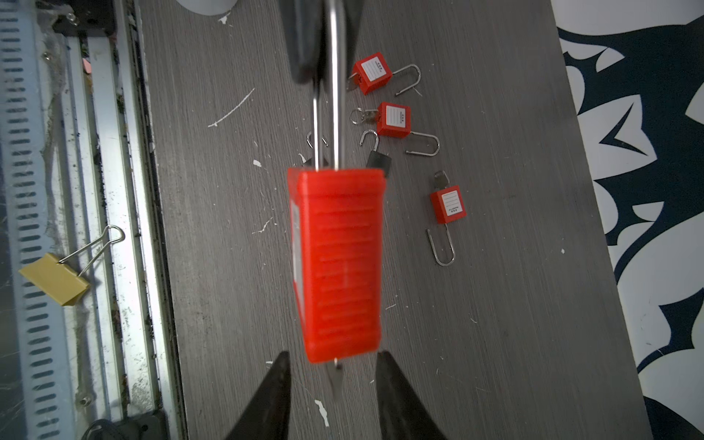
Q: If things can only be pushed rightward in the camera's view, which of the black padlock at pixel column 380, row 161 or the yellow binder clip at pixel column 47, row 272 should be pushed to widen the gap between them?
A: The black padlock.
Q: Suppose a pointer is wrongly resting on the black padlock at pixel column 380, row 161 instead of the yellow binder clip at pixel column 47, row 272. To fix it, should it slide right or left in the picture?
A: Left.
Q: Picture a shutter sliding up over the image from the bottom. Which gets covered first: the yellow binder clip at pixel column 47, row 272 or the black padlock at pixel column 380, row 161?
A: The yellow binder clip.
